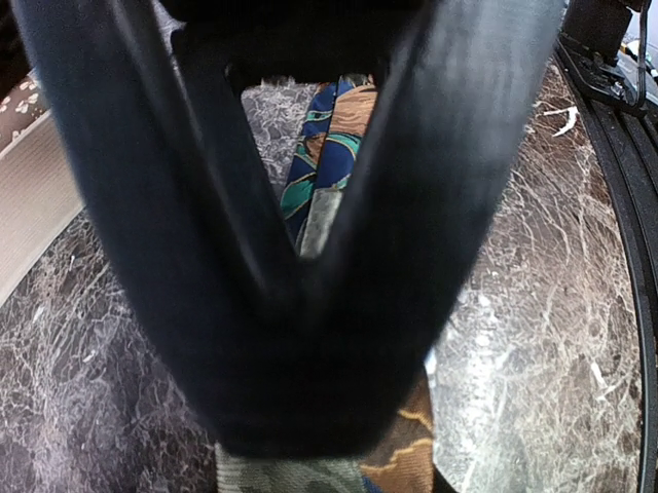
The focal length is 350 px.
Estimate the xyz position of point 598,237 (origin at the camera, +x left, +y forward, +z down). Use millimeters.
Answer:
(-133, 132, -5)

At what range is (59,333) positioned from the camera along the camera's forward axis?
116mm

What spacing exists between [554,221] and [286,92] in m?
0.162

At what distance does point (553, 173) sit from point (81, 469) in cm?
24.8

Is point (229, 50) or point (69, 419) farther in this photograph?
point (69, 419)

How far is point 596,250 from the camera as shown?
0.129 metres

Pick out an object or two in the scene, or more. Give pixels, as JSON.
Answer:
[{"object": "tie", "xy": [329, 154]}]

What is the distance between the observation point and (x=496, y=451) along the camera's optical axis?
9.0 centimetres

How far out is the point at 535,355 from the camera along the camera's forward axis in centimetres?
10.6

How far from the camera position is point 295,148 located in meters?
0.165

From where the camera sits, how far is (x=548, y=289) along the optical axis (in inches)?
4.72

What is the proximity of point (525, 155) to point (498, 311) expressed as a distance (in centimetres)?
9.7

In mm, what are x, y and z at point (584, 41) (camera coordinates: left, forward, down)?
(-242, 221, -189)

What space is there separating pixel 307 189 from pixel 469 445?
0.110 m

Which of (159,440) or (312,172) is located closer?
(159,440)

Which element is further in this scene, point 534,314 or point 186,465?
point 534,314

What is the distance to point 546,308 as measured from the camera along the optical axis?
11.6cm

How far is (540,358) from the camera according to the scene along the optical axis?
10.5 centimetres
